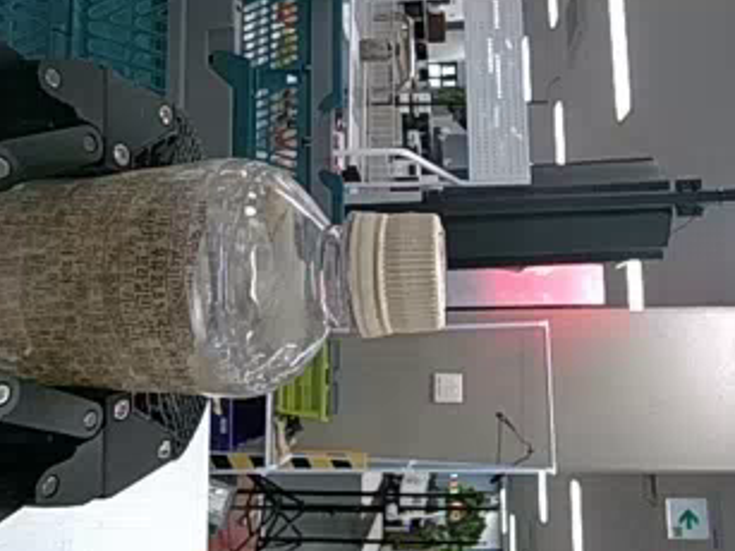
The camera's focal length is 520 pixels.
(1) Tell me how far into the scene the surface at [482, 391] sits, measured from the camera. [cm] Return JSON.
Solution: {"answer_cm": 225}
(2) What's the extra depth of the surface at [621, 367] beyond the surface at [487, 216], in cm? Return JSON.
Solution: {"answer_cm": 54}
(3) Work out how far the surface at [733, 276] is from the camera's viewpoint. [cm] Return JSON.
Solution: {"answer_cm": 258}
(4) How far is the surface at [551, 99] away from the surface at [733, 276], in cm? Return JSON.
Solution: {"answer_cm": 444}
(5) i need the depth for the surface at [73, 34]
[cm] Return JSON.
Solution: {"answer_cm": 41}
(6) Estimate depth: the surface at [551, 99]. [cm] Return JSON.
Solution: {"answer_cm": 641}
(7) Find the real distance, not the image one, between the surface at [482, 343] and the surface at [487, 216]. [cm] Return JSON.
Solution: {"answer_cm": 83}
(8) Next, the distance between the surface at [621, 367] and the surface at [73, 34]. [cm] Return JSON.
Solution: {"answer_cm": 227}
